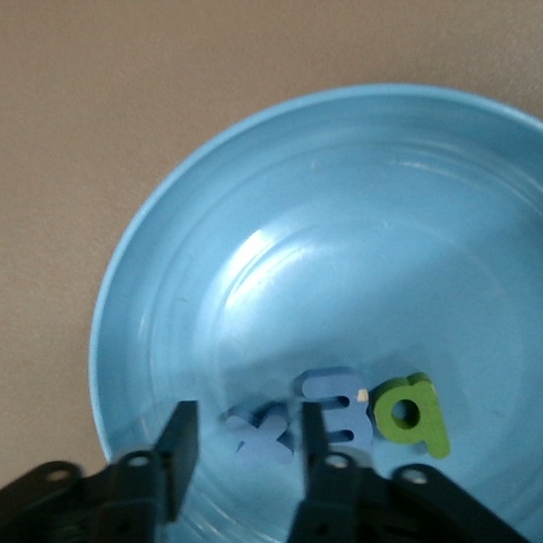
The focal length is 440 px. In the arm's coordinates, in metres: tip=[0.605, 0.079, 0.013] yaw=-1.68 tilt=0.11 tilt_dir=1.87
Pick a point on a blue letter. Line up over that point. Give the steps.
Blue letter: pixel (337, 417)
Spot straight below the gripper: (251, 430)
Error right in the image ≈ 0.033 m
Error up in the image ≈ 0.007 m
Image right, in the arm's axes = (cos(yaw), sin(yaw)) = (cos(-1.68), sin(-1.68)) = (-0.109, -0.994)
Image up, in the arm's axes = (-sin(yaw), cos(yaw)) = (0.994, -0.109)
Move = error right * image right + error up * image up = 0.033 * (-0.109, -0.994) + 0.007 * (0.994, -0.109) = (0.003, -0.034) m
Target = tip + move = (0.605, 0.079) + (0.003, -0.034) = (0.608, 0.045) m
Length of the move = sqrt(0.003^2 + (-0.034)^2) = 0.034 m
Already lined up (within 0.02 m)? 0.034 >= 0.02, so no
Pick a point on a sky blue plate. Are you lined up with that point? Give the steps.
Sky blue plate: pixel (362, 226)
Spot straight below the gripper: (251, 430)
Error right in the image ≈ 0.044 m
Error up in the image ≈ 0.079 m
Image right, in the arm's axes = (cos(yaw), sin(yaw)) = (cos(-1.68), sin(-1.68)) = (-0.109, -0.994)
Image up, in the arm's axes = (-sin(yaw), cos(yaw)) = (0.994, -0.109)
Move = error right * image right + error up * image up = 0.044 * (-0.109, -0.994) + 0.079 * (0.994, -0.109) = (0.074, -0.052) m
Target = tip + move = (0.605, 0.079) + (0.074, -0.052) = (0.679, 0.027) m
Length of the move = sqrt(0.074^2 + (-0.052)^2) = 0.090 m
Lined up (within 0.02 m)? 0.090 >= 0.02, so no
